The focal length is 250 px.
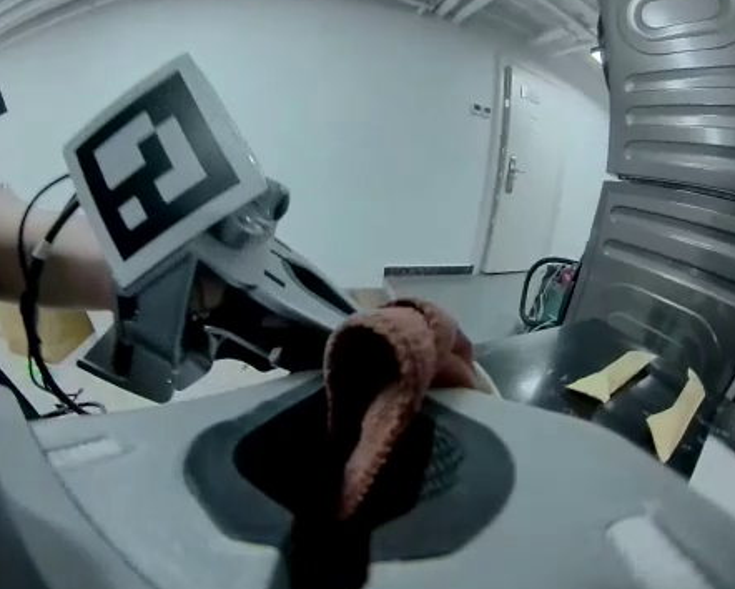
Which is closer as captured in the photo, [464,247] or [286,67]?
[286,67]

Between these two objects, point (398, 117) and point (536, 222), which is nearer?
point (398, 117)

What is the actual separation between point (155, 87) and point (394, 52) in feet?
7.201

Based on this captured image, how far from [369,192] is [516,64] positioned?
1.935 m

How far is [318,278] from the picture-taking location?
0.176m

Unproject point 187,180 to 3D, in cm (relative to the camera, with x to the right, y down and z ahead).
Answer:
(-5.9, -3.5, 6.5)

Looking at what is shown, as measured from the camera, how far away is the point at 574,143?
2.021 m

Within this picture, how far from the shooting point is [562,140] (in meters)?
1.968

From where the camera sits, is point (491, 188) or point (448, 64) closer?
point (448, 64)

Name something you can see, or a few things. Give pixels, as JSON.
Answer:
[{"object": "cloth", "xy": [378, 396]}]

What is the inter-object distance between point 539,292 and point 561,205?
1.646 metres

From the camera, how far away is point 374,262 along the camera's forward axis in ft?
6.752

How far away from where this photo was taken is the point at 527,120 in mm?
1790

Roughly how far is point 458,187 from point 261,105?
5.521ft

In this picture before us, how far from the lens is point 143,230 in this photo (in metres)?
0.064

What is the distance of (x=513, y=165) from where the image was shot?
1945 mm

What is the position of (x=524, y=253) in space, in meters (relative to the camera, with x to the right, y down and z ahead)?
(1.648, -0.377, 2.404)

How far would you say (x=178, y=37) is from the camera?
94.8cm
